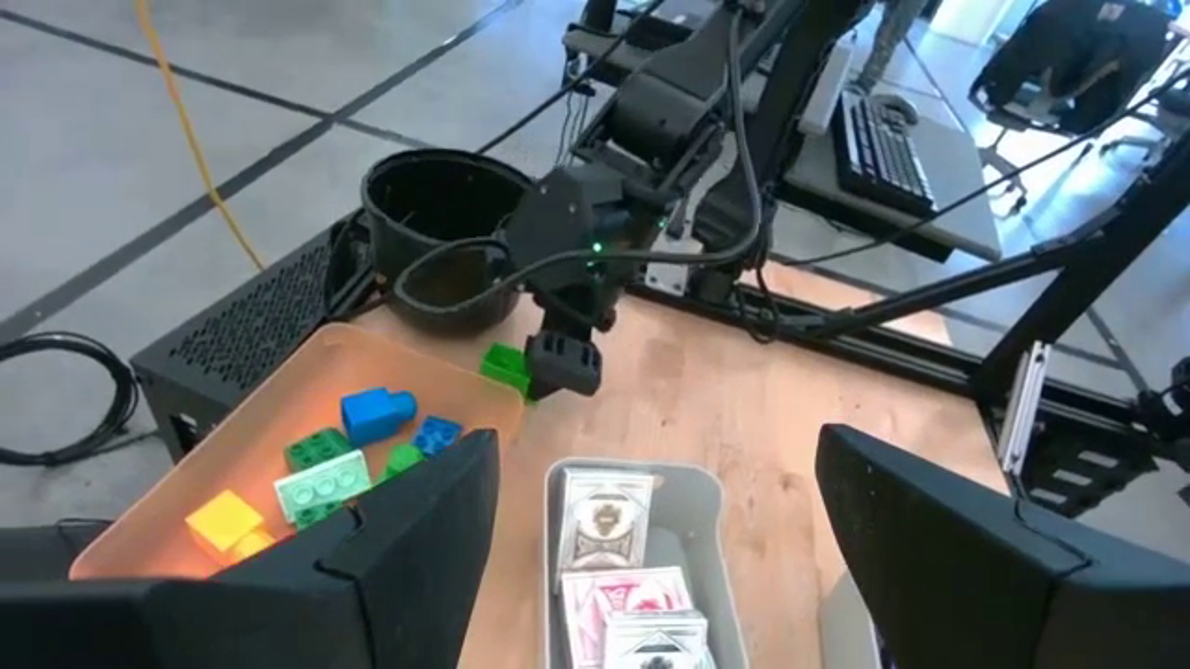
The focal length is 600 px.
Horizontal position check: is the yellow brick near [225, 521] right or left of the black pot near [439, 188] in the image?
left
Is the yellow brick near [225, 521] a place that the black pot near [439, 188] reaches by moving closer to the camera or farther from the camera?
closer
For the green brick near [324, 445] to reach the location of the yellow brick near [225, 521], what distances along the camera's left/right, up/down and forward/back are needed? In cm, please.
left: 3.4 centimeters; down: 3.9 centimeters; back: 7.2 centimeters
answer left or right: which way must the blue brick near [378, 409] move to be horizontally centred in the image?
right
